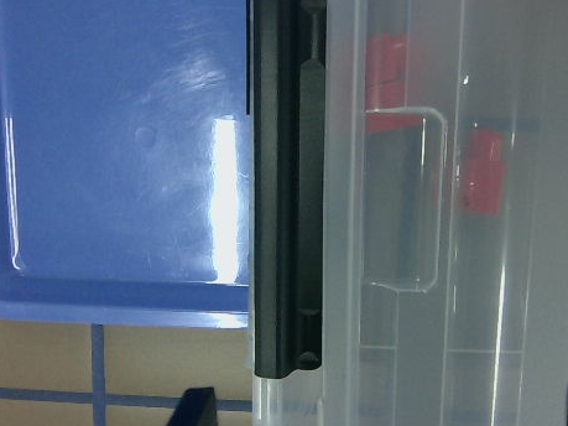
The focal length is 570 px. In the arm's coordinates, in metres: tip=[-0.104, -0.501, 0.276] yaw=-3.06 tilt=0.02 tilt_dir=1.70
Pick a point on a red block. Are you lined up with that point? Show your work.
Red block: at (481, 170)
Spot straight below the gripper: (362, 221)
Offset right in the picture ~ 0.086 m
Offset up in the picture ~ 0.035 m
Picture right, in the arm's axes = (cos(yaw), sin(yaw)) = (cos(-3.06), sin(-3.06)) = (-0.997, -0.082)
Picture up, in the arm's axes = (-sin(yaw), cos(yaw)) = (0.082, -0.997)
Move = offset right * picture right + offset up * picture up = 0.086 * (-0.997, -0.082) + 0.035 * (0.082, -0.997) = (-0.083, -0.042) m
New position = tip + move = (-0.104, -0.501) + (-0.083, -0.042) = (-0.187, -0.543) m
Length of the move = sqrt((-0.083)**2 + (-0.042)**2) = 0.093 m
Lined up (within 0.02 m)? 0.093 >= 0.02, so no
